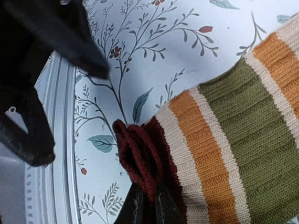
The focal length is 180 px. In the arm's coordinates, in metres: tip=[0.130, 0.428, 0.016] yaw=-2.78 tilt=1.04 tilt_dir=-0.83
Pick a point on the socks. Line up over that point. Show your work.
Socks: at (241, 125)
Spot straight below the gripper: (157, 187)
Offset right in the image ≈ 0.055 m
Offset up in the image ≈ 0.026 m
Image right, in the arm's axes = (cos(yaw), sin(yaw)) = (cos(-2.78), sin(-2.78)) = (-0.935, -0.354)
Image up, in the arm's axes = (-sin(yaw), cos(yaw)) = (0.354, -0.935)
Move = offset right · image right + offset up · image up = 0.055 · (-0.935, -0.354) + 0.026 · (0.354, -0.935) = (-0.042, -0.044) m
New position = tip + move = (0.130, 0.428) + (-0.042, -0.044) = (0.088, 0.384) m
Distance to move = √((-0.042)² + (-0.044)²) = 0.061 m
Already lined up (within 0.02 m)? 0.061 ≥ 0.02, so no
